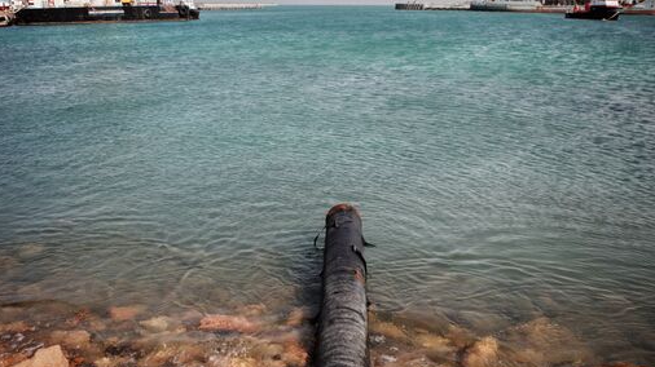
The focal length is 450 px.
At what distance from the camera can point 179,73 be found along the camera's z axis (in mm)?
30326

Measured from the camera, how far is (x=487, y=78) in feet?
86.9

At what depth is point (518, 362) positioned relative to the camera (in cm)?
552

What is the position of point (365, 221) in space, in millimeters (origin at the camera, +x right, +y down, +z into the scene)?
(783, 772, 9204)

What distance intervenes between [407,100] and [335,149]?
8249 mm

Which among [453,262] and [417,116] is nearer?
[453,262]

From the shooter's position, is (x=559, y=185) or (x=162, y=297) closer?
(x=162, y=297)

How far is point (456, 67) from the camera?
3081 cm

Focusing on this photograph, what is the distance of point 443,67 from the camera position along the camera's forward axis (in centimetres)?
3108

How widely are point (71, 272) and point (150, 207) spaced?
2644mm

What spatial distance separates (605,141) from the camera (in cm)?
1398

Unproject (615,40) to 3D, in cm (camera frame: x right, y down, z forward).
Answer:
(3129, -1555, 4784)

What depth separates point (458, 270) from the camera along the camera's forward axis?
755 centimetres

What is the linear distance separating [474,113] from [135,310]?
50.0 ft

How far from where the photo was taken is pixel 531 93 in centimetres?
2181

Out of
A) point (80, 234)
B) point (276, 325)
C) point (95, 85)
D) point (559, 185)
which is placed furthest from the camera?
point (95, 85)

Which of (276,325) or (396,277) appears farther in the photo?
(396,277)

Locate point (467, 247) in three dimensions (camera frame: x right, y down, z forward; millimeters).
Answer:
(2567, 1163, 8234)

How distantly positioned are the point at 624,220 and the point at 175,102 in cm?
1838

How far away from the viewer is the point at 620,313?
6488 mm

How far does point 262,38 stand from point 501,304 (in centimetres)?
5879

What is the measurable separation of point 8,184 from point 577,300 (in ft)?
41.0

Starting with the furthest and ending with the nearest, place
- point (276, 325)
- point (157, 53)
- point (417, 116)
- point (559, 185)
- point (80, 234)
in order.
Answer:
point (157, 53)
point (417, 116)
point (559, 185)
point (80, 234)
point (276, 325)
